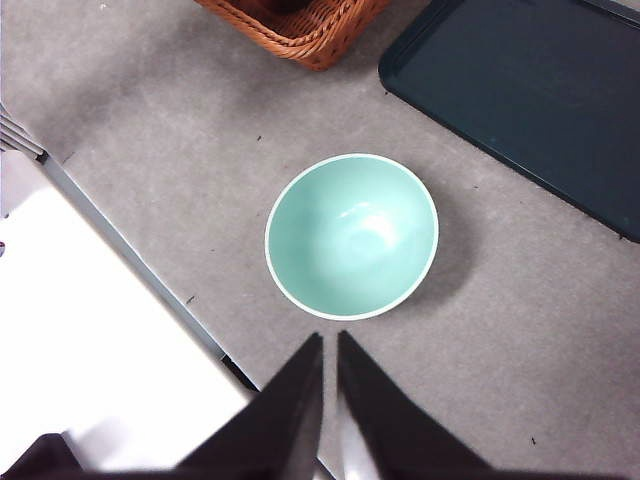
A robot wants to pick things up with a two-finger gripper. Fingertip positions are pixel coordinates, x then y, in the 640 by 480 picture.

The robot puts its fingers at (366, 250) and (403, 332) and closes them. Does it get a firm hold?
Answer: Yes

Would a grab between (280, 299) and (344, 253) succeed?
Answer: Yes

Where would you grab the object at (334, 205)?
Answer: [[275, 294], [346, 251]]

